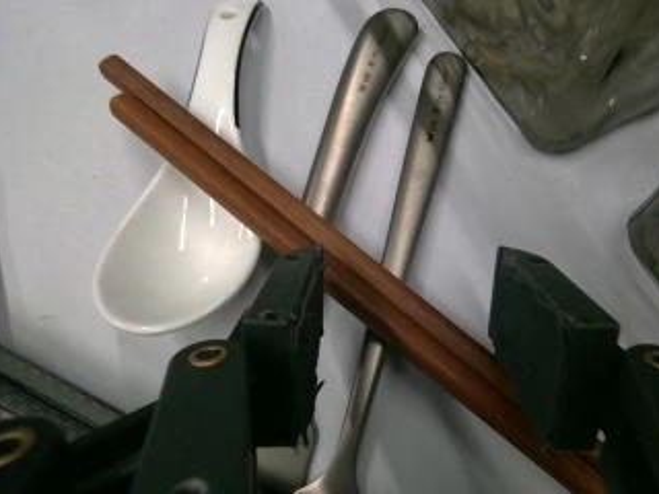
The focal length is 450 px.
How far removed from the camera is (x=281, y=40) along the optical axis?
167 millimetres

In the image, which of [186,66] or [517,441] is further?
[186,66]

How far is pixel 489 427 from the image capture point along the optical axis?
102mm

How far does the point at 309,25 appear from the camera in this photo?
167 mm

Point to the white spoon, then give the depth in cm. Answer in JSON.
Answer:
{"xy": [169, 252], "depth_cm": 12.8}

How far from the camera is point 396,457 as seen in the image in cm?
10.4

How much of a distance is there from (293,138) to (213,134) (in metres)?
0.03

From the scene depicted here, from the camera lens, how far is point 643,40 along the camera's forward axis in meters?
0.09

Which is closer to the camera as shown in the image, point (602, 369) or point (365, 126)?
point (602, 369)

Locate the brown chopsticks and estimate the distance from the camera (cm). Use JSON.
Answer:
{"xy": [268, 213], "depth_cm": 11.9}

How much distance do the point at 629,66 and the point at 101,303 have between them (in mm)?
137

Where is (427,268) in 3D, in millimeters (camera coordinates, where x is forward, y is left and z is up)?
(121, -27, -6)

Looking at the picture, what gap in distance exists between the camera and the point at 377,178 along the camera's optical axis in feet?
0.44

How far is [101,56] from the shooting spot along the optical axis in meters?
0.18

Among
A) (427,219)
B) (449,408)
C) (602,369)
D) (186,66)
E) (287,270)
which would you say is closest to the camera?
(602,369)

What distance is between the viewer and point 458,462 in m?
0.10

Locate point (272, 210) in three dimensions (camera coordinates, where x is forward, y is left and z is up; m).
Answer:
(0.119, 0.015, 0.009)

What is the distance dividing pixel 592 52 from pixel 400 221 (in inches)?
2.36

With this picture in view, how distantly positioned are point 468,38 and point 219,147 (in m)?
0.08
